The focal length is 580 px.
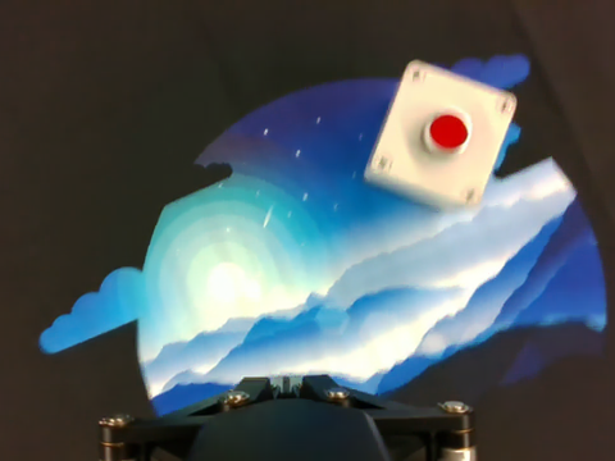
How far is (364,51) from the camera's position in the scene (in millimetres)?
459

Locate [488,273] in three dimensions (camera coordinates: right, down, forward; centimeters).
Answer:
(14.1, 3.4, 45.6)

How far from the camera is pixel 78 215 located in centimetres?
45.7

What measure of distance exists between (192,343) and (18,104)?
0.236 metres

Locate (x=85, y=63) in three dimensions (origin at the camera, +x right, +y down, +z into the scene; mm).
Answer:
(-177, -133, 460)

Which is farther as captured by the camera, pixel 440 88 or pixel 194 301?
pixel 194 301

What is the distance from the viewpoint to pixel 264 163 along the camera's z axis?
0.458m

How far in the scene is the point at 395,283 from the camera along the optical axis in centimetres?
45.6

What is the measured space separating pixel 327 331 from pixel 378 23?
0.803 ft

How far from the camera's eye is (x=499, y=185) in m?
0.457

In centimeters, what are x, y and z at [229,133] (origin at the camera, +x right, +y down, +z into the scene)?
(-6.1, -7.7, 45.8)

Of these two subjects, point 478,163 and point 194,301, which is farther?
point 194,301

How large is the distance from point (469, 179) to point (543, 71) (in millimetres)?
148

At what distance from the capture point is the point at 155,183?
45.7cm

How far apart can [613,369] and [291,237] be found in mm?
269

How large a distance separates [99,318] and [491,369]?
0.311m

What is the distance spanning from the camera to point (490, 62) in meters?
0.458

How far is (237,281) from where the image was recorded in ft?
1.495

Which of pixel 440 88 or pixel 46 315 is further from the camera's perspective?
pixel 46 315

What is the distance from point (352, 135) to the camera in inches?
18.03

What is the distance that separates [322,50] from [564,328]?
287 mm
